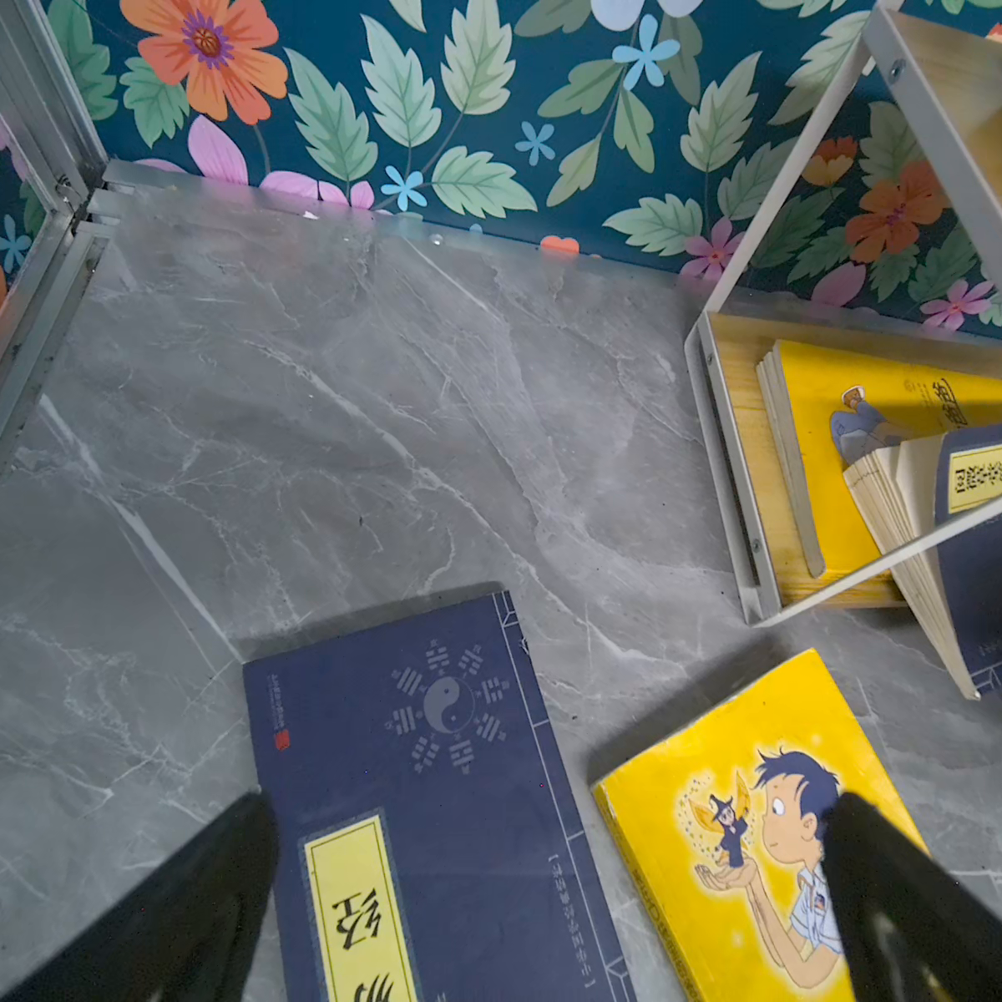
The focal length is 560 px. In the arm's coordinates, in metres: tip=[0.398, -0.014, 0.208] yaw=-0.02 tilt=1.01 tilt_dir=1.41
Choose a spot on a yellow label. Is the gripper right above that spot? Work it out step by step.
Yellow label: at (349, 874)
Spot straight below the gripper: (455, 849)
Offset right in the picture ≈ -0.043 m
Offset up in the picture ≈ -0.008 m
Picture right, in the arm's axes = (cos(yaw), sin(yaw)) = (cos(-0.02), sin(-0.02)) = (1.000, -0.020)
Picture up, in the arm's axes = (-sin(yaw), cos(yaw)) = (0.020, 1.000)
Move = offset right × picture right + offset up × picture up = -0.043 × (1.000, -0.020) + (-0.008) × (0.020, 1.000) = (-0.043, -0.007) m
New position = tip + move = (0.398, -0.014) + (-0.043, -0.007) = (0.355, -0.021) m
Length of the move = √((-0.043)² + (-0.007)²) = 0.044 m
Lined up (within 0.02 m)? 0.044 ≥ 0.02, so no
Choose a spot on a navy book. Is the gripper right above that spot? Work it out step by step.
Navy book: at (438, 892)
Spot straight below the gripper: (455, 849)
Offset right in the picture ≈ -0.006 m
Offset up in the picture ≈ -0.015 m
Picture right, in the arm's axes = (cos(yaw), sin(yaw)) = (cos(-0.02), sin(-0.02)) = (1.000, -0.020)
Picture up, in the arm's axes = (-sin(yaw), cos(yaw)) = (0.020, 1.000)
Move = offset right × picture right + offset up × picture up = -0.006 × (1.000, -0.020) + (-0.015) × (0.020, 1.000) = (-0.006, -0.015) m
New position = tip + move = (0.398, -0.014) + (-0.006, -0.015) = (0.392, -0.029) m
Length of the move = √((-0.006)² + (-0.015)²) = 0.016 m
Lined up (within 0.02 m)? 0.016 < 0.02, so yes
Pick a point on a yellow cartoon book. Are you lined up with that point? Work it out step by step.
Yellow cartoon book: at (716, 805)
Spot straight below the gripper: (455, 849)
Offset right in the picture ≈ 0.127 m
Offset up in the picture ≈ 0.017 m
Picture right, in the arm's axes = (cos(yaw), sin(yaw)) = (cos(-0.02), sin(-0.02)) = (1.000, -0.020)
Picture up, in the arm's axes = (-sin(yaw), cos(yaw)) = (0.020, 1.000)
Move = offset right × picture right + offset up × picture up = 0.127 × (1.000, -0.020) + 0.017 × (0.020, 1.000) = (0.127, 0.014) m
New position = tip + move = (0.398, -0.014) + (0.127, 0.014) = (0.525, 0.000) m
Length of the move = √(0.127² + 0.014²) = 0.128 m
Lined up (within 0.02 m)? 0.128 ≥ 0.02, so no
